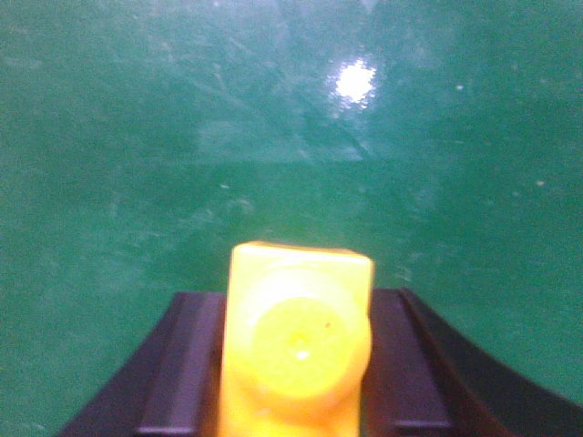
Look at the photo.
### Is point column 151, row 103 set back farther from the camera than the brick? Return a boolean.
True

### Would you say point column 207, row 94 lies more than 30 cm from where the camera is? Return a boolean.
False

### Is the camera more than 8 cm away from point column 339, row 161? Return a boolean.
True

